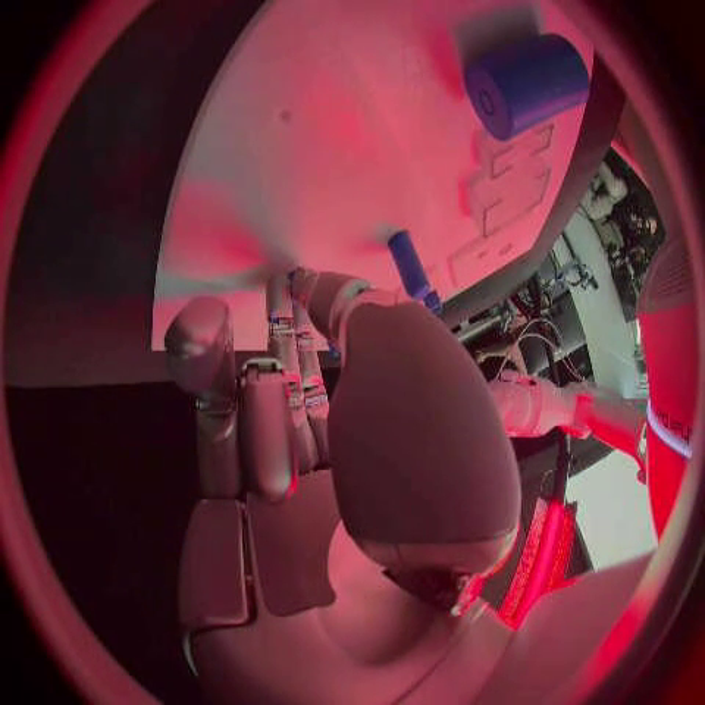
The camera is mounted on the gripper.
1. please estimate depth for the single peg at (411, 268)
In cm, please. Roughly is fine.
12 cm.
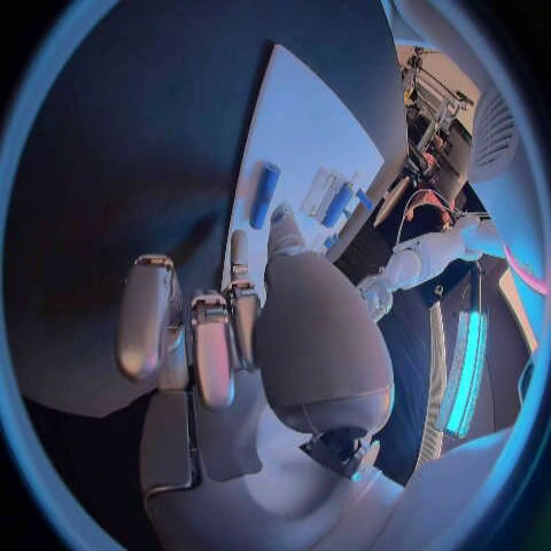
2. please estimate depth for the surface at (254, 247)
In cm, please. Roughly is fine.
19 cm.
